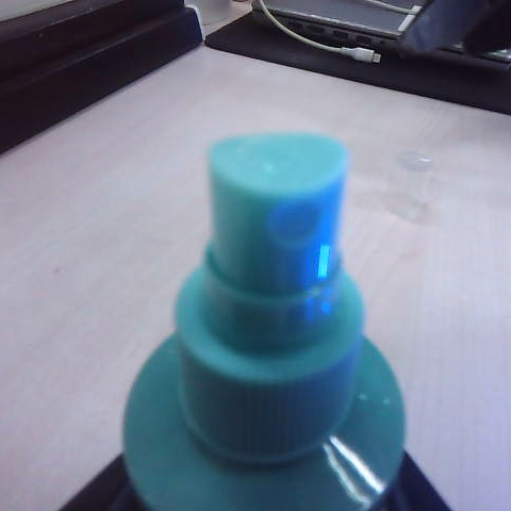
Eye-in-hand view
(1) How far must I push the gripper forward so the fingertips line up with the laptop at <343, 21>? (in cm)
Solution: 36.7 cm.
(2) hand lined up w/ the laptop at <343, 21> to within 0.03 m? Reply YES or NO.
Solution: NO.
